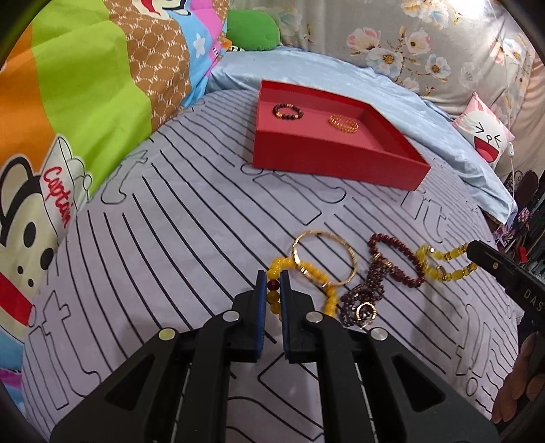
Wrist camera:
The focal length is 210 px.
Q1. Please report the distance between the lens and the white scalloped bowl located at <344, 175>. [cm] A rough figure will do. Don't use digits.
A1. Not in frame.

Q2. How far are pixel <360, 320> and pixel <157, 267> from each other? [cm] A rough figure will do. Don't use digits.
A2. Sixteen centimetres.

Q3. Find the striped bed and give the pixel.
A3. <170, 222>

